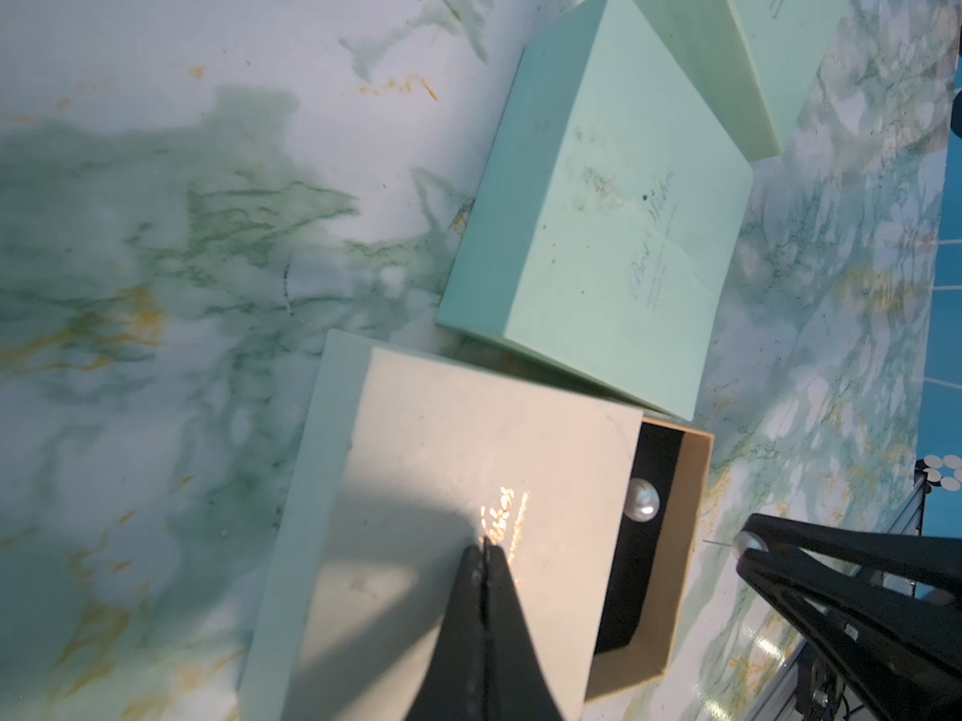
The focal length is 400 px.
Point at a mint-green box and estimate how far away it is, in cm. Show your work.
Pixel: (602, 231)
Opposite edges: (563, 368), (668, 50)
Apparent span = sqrt((668 - 563)**2 + (368 - 50)**2) = 335 px
True span ~ 9.2 cm
Distance from the camera = focal length * true span / apparent span = 400 * 9.2 / 335 = 11.0 cm
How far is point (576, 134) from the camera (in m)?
0.102
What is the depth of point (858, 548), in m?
0.150
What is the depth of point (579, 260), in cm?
10.6
